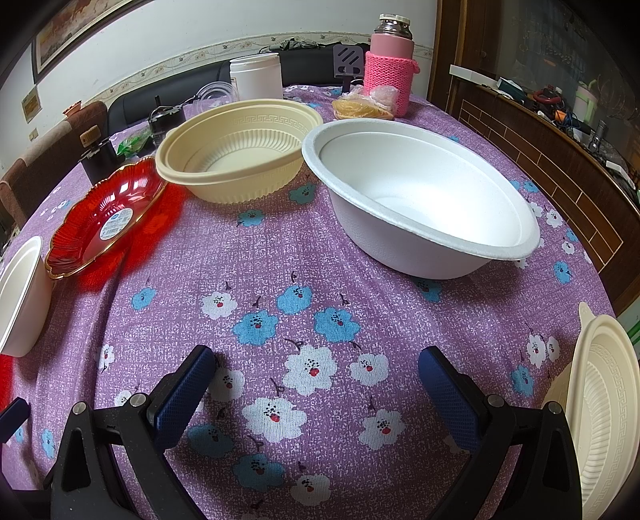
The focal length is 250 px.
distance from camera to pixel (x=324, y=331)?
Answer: 12.4 cm from the camera.
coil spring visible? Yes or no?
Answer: no
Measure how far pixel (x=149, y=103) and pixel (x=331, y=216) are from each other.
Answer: About 159.0 cm apart.
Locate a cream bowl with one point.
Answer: (x=236, y=152)
